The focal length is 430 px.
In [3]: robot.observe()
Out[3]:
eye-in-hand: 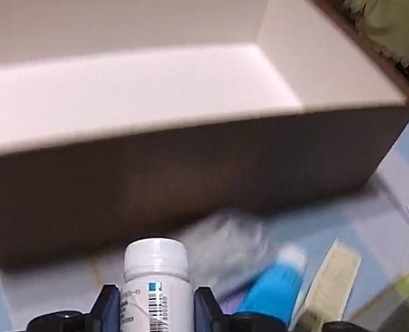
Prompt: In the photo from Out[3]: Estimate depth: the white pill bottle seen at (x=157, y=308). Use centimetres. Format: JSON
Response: {"value_cm": 13.4}

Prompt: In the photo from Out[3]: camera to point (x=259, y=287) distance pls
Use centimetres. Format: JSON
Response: {"value_cm": 27.7}

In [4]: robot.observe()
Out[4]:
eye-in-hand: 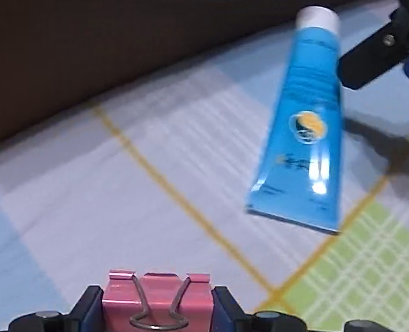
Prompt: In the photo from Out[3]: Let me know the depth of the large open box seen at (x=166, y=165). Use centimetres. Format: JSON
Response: {"value_cm": 25.9}

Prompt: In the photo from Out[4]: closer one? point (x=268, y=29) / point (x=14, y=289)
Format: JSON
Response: {"value": "point (x=14, y=289)"}

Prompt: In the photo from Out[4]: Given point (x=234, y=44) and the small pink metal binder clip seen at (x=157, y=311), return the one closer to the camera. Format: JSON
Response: {"value": "small pink metal binder clip seen at (x=157, y=311)"}

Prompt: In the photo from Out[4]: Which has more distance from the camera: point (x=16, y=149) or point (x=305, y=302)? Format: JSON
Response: {"value": "point (x=16, y=149)"}

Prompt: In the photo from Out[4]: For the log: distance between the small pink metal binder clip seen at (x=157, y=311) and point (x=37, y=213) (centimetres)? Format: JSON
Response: {"value_cm": 8.1}

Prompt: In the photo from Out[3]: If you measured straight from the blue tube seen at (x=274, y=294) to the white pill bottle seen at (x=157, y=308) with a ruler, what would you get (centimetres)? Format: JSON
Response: {"value_cm": 15.7}

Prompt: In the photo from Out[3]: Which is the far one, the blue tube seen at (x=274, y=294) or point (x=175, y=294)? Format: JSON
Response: {"value": "blue tube seen at (x=274, y=294)"}

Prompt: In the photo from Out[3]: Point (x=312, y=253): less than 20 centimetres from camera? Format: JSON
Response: {"value": false}

